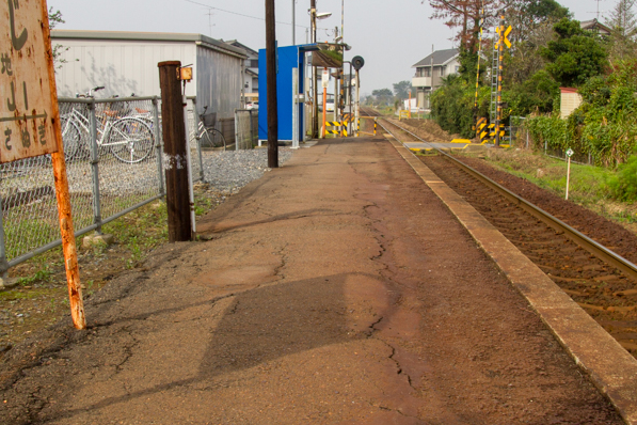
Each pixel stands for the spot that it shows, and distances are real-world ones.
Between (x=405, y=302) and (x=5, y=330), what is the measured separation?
2.99m

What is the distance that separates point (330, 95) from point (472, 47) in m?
11.3

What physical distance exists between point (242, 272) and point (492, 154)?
19718 millimetres

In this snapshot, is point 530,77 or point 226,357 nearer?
point 226,357

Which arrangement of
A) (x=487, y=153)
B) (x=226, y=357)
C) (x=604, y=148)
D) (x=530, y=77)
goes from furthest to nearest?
(x=530, y=77)
(x=487, y=153)
(x=604, y=148)
(x=226, y=357)

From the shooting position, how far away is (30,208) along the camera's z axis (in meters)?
7.59

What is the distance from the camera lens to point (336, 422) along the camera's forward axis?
11.6 ft

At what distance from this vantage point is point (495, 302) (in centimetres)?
579

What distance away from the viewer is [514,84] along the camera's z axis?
34.6 metres

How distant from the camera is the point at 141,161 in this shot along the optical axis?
11.4 m

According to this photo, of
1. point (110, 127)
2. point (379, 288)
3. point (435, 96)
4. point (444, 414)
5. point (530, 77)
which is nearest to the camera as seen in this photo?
point (444, 414)

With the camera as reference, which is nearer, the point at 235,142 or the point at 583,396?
the point at 583,396

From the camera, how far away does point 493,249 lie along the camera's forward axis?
7812 millimetres

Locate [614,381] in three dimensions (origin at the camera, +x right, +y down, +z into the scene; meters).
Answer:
(1.65, 0.94, 4.03)

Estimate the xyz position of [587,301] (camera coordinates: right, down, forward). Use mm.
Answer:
(2454, 812, 6583)

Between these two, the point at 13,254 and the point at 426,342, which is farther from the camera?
the point at 13,254

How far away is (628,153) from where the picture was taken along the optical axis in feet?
58.2

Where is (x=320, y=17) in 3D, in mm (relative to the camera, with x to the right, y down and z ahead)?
(116, -9522, 35187)

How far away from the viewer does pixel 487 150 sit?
26.7 m

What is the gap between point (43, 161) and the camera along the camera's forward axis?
778 cm

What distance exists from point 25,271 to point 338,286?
9.76ft

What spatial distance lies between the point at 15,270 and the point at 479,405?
4787 mm

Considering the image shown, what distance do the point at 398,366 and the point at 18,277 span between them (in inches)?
152
